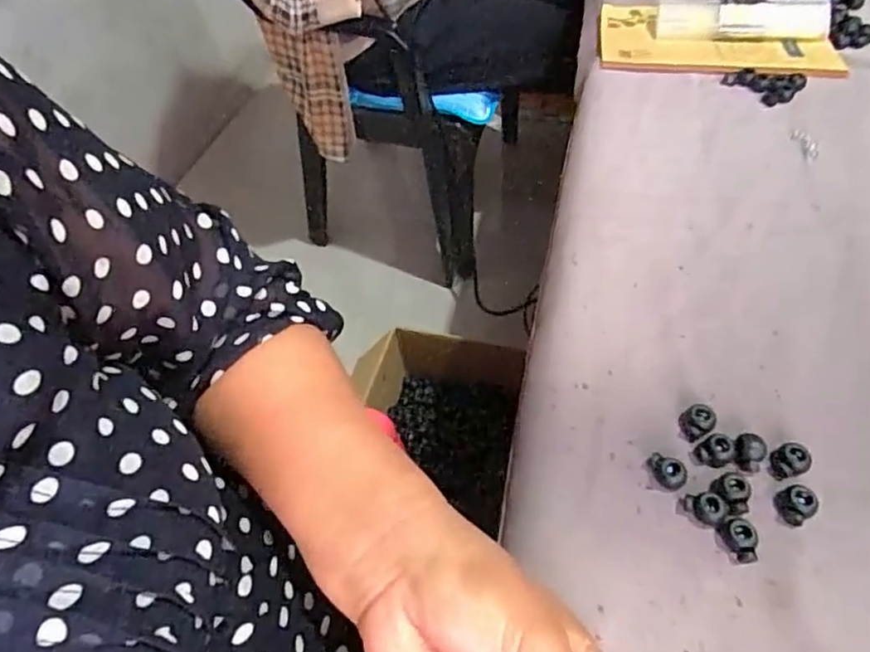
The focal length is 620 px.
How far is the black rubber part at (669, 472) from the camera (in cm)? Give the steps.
Edge pixels: (648, 471), (688, 471)
Physical size: about 2.1 cm
Apparent size = 688 - 648 = 40 px
Distance from the camera = focal length * physical size / apparent size = 620 * 2.1 / 40 = 32.5 cm
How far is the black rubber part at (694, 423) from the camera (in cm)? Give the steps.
Edge pixels: (695, 404), (695, 442)
Physical size: about 2.1 cm
Apparent size = 442 - 404 = 38 px
Distance from the camera = focal length * physical size / apparent size = 620 * 2.1 / 38 = 34.3 cm
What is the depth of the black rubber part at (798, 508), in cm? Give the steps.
Edge pixels: (774, 505), (819, 505)
Physical size: about 2.2 cm
Apparent size = 819 - 774 = 45 px
Distance from the camera = focal length * physical size / apparent size = 620 * 2.2 / 45 = 30.3 cm
